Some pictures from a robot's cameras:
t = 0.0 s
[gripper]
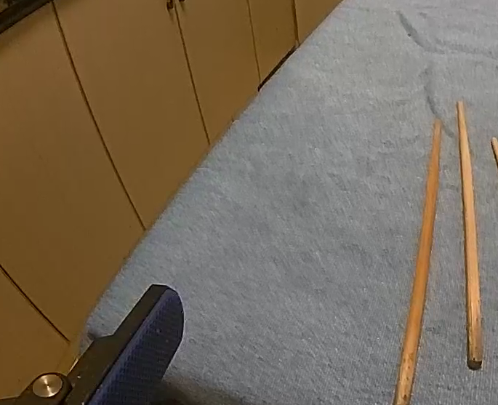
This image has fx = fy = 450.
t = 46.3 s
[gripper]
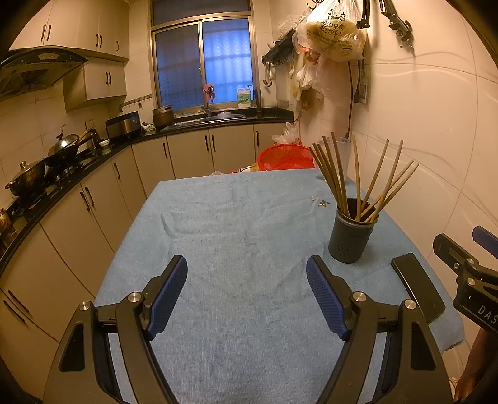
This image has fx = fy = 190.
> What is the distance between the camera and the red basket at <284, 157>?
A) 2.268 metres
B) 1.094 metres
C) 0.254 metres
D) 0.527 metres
B)
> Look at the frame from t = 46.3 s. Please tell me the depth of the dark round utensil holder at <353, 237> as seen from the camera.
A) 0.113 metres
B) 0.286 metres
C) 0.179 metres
B)
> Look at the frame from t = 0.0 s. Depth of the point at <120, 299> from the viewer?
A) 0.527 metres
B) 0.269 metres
B)
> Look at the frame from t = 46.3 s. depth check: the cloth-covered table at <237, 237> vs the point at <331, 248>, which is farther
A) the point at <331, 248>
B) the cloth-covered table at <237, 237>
B)
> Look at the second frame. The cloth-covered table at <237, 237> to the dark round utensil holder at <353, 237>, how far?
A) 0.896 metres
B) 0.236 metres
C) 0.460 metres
B)
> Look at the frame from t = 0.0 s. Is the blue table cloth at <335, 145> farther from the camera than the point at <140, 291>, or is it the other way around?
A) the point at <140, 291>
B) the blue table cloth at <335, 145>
B)
